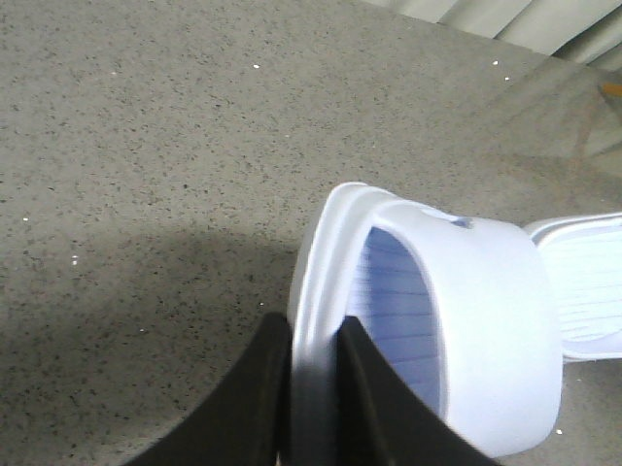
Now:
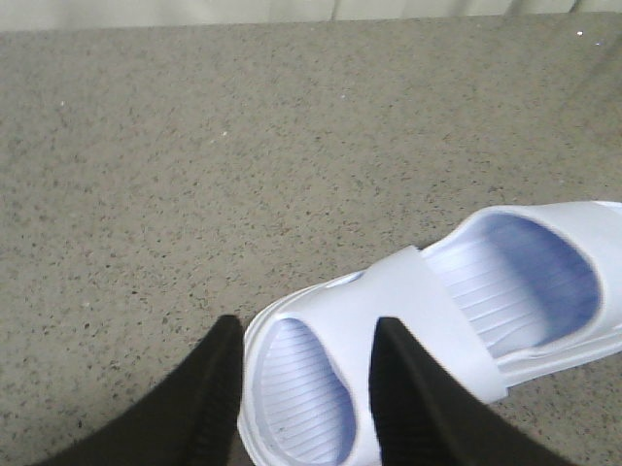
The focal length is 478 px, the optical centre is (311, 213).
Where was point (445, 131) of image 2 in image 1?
[347, 131]
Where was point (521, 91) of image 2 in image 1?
[427, 108]
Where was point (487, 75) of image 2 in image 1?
[402, 83]
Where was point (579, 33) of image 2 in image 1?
[495, 62]
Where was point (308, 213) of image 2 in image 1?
[186, 187]
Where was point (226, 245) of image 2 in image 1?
[85, 205]
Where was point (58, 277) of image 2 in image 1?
out of view
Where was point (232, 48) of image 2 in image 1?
out of view
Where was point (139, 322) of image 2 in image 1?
out of view
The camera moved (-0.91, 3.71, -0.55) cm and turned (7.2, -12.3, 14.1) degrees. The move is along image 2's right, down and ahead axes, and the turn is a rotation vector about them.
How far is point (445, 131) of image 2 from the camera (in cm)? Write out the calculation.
Match in image 1: (347, 131)
Lens distortion: small
With the camera's turn undone = (347, 131) rotated by (-7.2, 12.3, -14.1) degrees = (437, 170)
Shift in y = 170 - 131 = 39 px
Pixels from centre = 170 - 213 = -43 px
Depth = (focal length * move down - pixels from centre * move ahead) / shift = (478 * 3.71 - (-43) * (-0.55)) / 39 = (1773.38 - 23.65) / 39 = 1749.73 / 39 = 44.9 cm
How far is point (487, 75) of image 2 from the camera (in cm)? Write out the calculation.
Match in image 1: (402, 83)
Lens distortion: small
With the camera's turn undone = (402, 83) rotated by (-7.2, 12.3, -14.1) degrees = (480, 108)
Shift in y = 108 - 75 = 33 px
Pixels from centre = 108 - 213 = -105 px
Depth = (focal length * move down - pixels from centre * move ahead) / shift = (478 * 3.71 - (-105) * (-0.55)) / 33 = (1773.38 - 57.75) / 33 = 1715.63 / 33 = 52.0 cm
